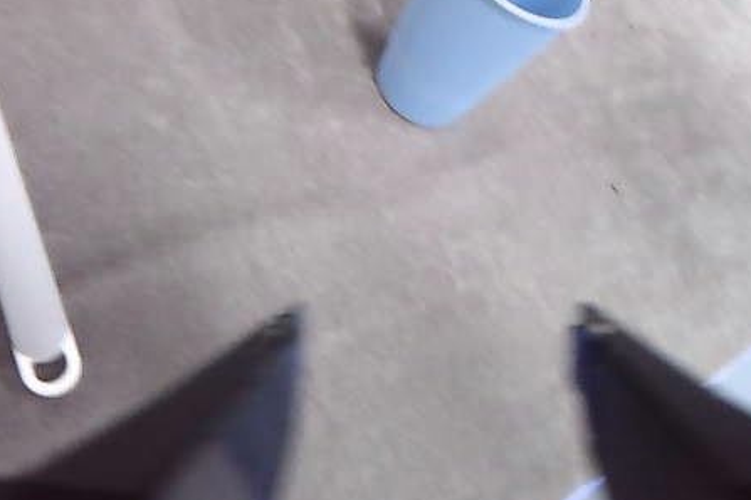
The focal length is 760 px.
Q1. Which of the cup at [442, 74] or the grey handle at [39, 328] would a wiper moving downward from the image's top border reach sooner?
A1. The cup.

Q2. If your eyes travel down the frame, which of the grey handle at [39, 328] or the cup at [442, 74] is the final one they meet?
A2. The grey handle.

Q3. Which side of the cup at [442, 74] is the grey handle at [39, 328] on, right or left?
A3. Left.

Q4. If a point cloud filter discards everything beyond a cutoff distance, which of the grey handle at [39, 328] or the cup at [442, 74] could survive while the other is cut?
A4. The grey handle.

